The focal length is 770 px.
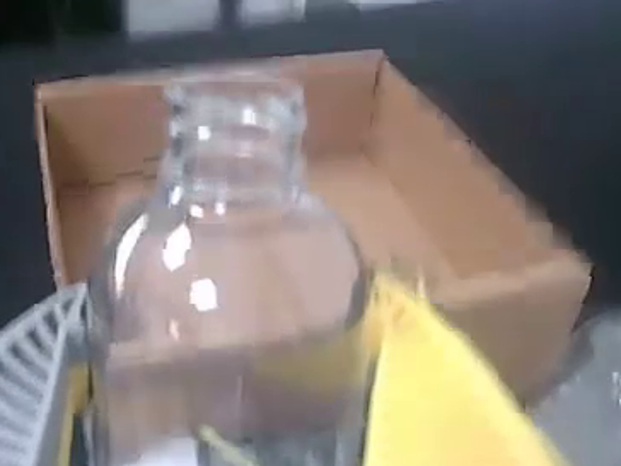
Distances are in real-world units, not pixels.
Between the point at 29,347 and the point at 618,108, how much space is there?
0.392 metres

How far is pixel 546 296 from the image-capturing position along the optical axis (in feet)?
0.900

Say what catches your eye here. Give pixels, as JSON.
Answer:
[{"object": "upright clear plastic bottle", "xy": [222, 304]}]

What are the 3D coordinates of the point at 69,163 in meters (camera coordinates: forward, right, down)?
(0.353, -0.113, -0.032)

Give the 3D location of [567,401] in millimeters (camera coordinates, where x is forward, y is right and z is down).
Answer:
(275, 83, 54)

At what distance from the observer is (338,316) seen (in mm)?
113

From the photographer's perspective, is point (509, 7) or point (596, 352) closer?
point (596, 352)

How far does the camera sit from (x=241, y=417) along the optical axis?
0.109 metres

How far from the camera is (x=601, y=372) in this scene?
0.286 meters

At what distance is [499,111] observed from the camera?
1.377 feet

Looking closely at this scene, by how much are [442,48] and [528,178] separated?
12.6 centimetres

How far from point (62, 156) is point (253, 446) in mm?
270

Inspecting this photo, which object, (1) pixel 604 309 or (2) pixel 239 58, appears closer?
(1) pixel 604 309

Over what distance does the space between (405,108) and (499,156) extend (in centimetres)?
5.7

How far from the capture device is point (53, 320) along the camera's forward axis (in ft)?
0.368

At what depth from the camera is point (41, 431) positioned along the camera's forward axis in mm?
93

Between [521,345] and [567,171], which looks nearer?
[521,345]

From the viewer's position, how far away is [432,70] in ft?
1.473
